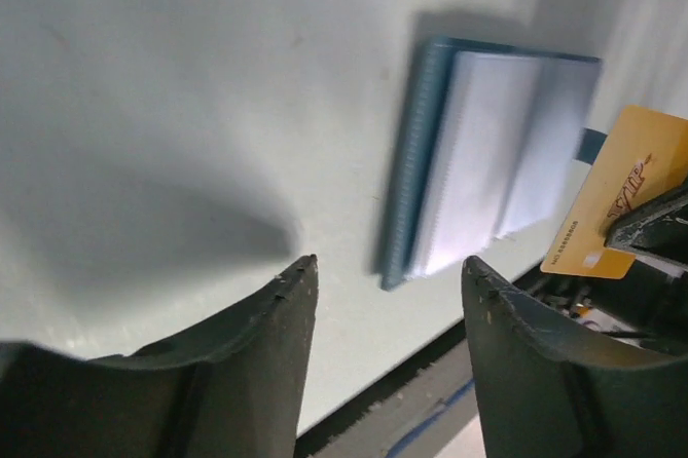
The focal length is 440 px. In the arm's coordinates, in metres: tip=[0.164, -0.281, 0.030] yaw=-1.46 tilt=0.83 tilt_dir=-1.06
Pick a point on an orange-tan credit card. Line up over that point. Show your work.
Orange-tan credit card: pixel (655, 142)
Spot straight below the gripper: (339, 235)
Gap right in the image ~ 0.131 m
Gap up in the image ~ 0.016 m
Image right, in the arm's axes = (cos(yaw), sin(yaw)) = (cos(-1.46), sin(-1.46)) = (0.111, -0.994)
Image up, in the arm's axes = (-sin(yaw), cos(yaw)) = (0.994, 0.111)
Move = gap right * image right + gap up * image up = 0.131 * (0.111, -0.994) + 0.016 * (0.994, 0.111) = (0.030, -0.128) m
New position = tip + move = (0.164, -0.281) + (0.030, -0.128) = (0.194, -0.409) m
Distance to move = sqrt(0.030**2 + (-0.128)**2) = 0.131 m
Already lined up (within 0.02 m)? 0.131 >= 0.02, so no
